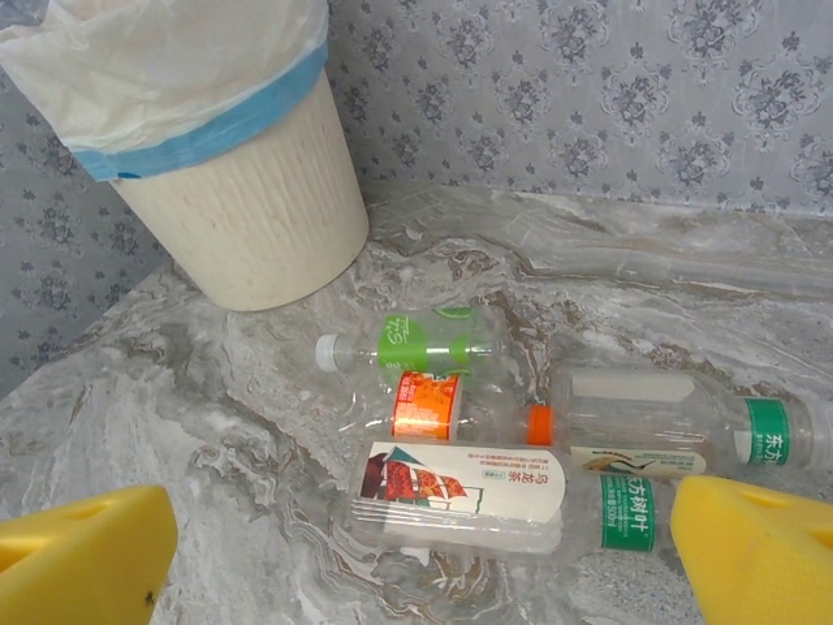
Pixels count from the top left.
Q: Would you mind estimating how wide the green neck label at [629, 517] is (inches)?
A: 1.1 in.
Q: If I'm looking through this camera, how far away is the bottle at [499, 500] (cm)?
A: 28.3 cm.
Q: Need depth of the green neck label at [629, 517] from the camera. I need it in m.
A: 0.276 m.
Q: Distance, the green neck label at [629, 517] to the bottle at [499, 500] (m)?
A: 0.071 m.
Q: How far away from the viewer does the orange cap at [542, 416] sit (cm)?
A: 34.7 cm.
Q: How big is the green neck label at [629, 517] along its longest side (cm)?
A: 3.8 cm.
